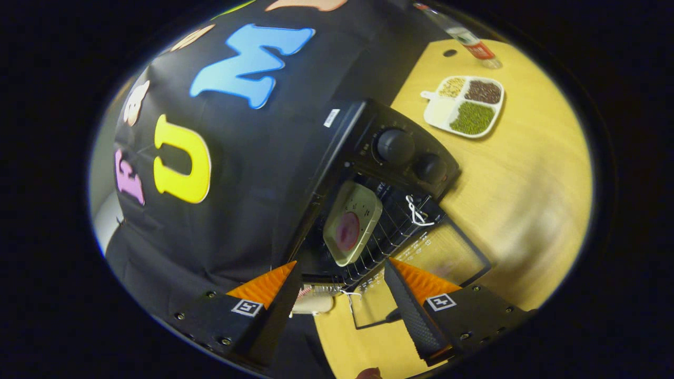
Which one is farther, camera-wise: the spot at pixel x=403, y=103 or the open oven located at x=389, y=173?
Answer:
The spot at pixel x=403, y=103 sits farther back.
If you stretched a string from the open oven located at x=389, y=173 straight to the spot at pixel x=403, y=103, how long would it be?
Answer:
Close to 34 cm.
How far apart, point to point, are the spot at pixel x=250, y=132 and the spot at pixel x=232, y=206?
Answer:
Around 29 cm.
Compute the depth of the spot at pixel x=397, y=76 in camera coordinates.
Answer:
I'd estimate 34 cm.
